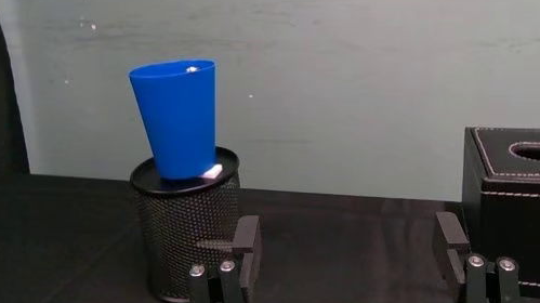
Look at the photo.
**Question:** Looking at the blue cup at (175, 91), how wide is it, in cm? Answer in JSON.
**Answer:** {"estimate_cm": 5.1}

